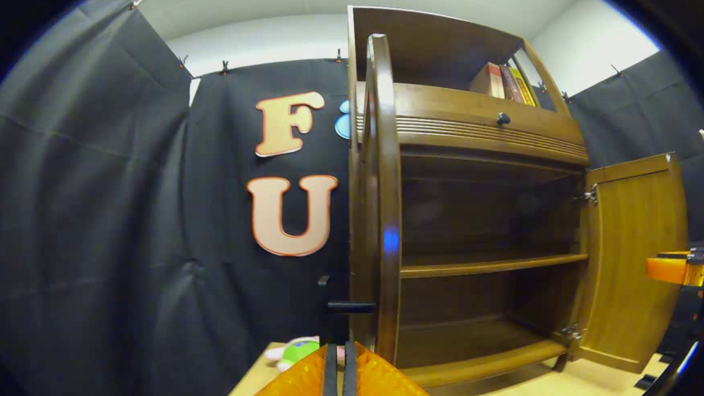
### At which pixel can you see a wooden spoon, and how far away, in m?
No wooden spoon in view, so I can't say.

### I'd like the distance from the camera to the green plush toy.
Estimated at 0.554 m.

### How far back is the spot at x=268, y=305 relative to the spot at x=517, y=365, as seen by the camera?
Approximately 0.424 m.

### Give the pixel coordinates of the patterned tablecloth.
There isn't a patterned tablecloth in this view.

